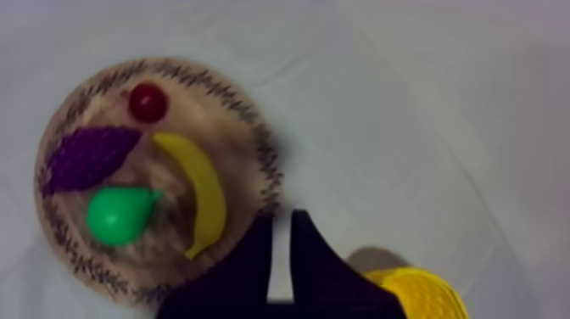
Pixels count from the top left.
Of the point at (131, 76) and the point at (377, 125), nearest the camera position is the point at (131, 76).
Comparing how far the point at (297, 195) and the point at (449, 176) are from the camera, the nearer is the point at (297, 195).
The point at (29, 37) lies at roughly 0.321 m from the camera.
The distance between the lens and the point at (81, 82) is 0.339 m.
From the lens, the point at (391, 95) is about 0.466 m away.
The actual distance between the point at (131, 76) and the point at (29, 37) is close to 0.182 m.
